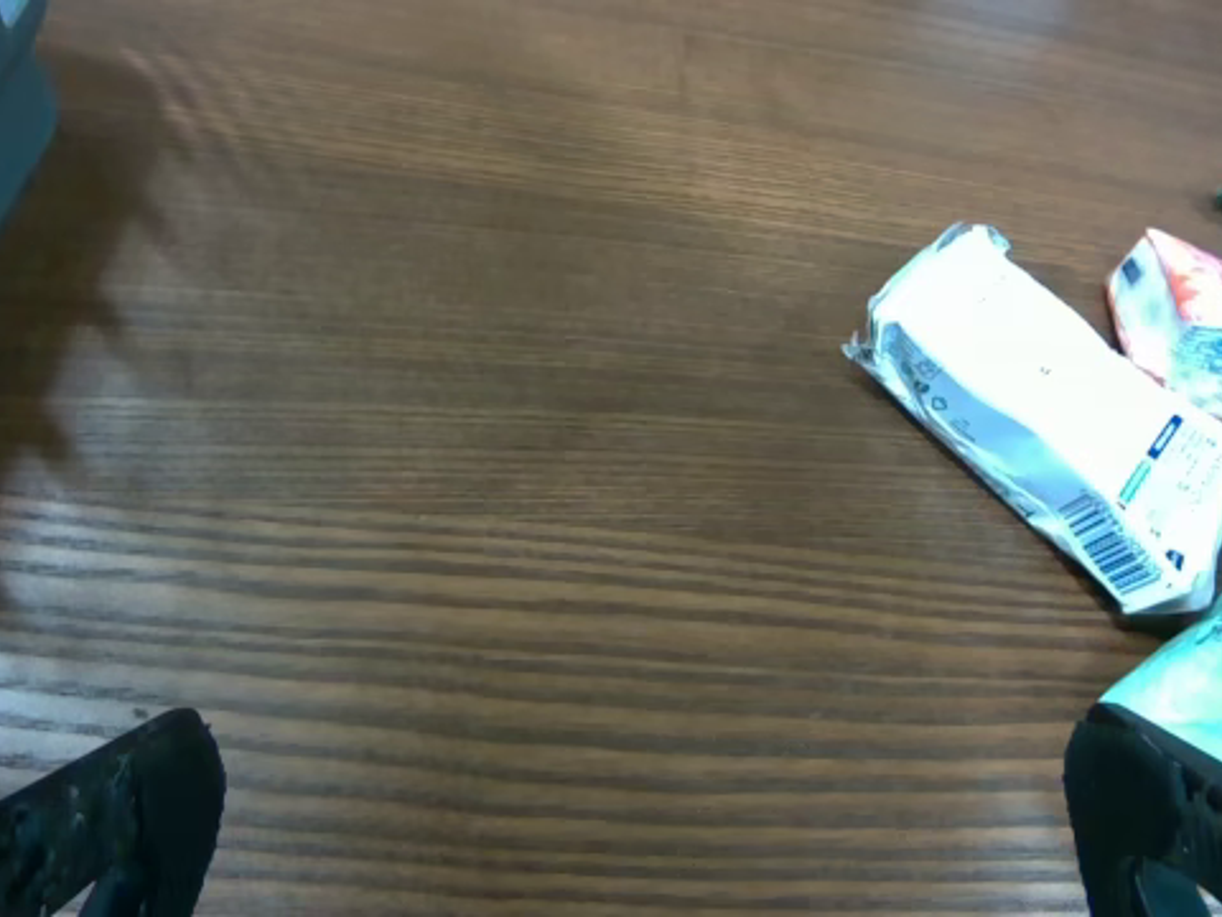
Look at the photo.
[request] Pulling the printed barcode at (x=1118, y=559) to centre it in the picture: is the leading edge its left or right side?
a. left
b. right
[reply] a.
[request] Would cropping away the right half of this picture keep the white packet at (x=1108, y=459) in view?
a. no
b. yes
[reply] a.
